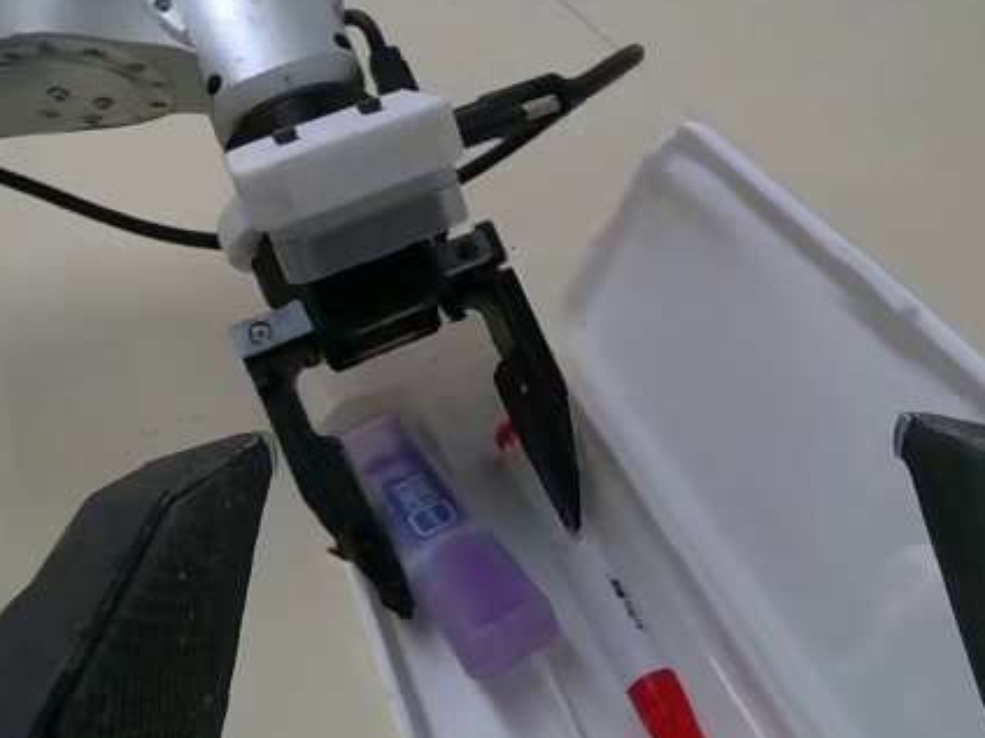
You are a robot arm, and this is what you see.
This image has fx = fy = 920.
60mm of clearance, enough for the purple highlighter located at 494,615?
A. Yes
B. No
A.
